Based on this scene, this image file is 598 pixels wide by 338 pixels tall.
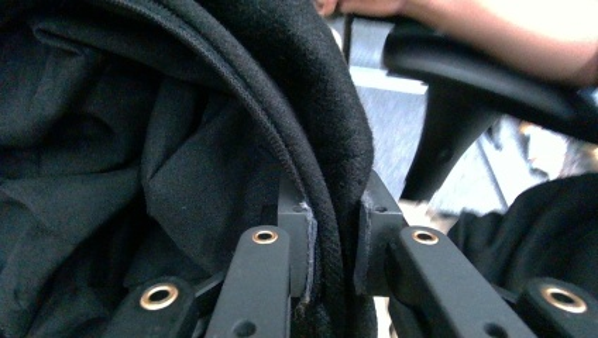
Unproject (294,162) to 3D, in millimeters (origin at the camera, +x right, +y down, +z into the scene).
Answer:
(-1, -2, 84)

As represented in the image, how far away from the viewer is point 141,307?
5.2 cm

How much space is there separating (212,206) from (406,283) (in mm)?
96

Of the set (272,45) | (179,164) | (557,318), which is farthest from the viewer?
(179,164)

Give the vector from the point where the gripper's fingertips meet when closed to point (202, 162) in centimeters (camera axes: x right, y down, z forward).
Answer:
(-5.3, -0.9, 2.3)

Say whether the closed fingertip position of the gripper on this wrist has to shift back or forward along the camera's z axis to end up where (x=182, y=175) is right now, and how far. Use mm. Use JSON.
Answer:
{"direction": "forward", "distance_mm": 22}

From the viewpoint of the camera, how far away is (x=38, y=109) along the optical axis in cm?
12.0

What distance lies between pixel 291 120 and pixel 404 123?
4.109 feet

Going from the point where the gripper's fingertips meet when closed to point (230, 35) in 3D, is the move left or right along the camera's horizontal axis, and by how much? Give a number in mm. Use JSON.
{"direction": "left", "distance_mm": 28}

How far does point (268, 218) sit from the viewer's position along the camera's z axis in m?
0.09

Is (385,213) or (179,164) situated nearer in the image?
(385,213)

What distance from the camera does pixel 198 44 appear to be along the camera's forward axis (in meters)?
0.08

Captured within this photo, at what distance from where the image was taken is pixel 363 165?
0.09 m

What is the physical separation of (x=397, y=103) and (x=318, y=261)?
1301 millimetres

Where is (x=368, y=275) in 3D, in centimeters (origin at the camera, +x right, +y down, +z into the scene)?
(2.0, 3.0, 8.4)

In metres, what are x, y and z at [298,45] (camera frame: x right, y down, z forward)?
(0.000, -0.031, 0.077)

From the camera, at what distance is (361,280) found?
8.6cm

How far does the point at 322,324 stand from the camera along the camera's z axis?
0.299ft

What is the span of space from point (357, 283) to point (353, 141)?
0.04 m

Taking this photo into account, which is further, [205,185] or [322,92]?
[205,185]

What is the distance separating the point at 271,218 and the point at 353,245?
2.6 cm

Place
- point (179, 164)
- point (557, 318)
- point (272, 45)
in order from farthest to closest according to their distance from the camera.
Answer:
1. point (179, 164)
2. point (272, 45)
3. point (557, 318)

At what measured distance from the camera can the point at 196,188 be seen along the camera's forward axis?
0.14m

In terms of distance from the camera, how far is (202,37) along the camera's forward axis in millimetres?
78

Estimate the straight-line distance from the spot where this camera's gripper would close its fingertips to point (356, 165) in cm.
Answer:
2.8

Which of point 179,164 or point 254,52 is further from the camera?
point 179,164
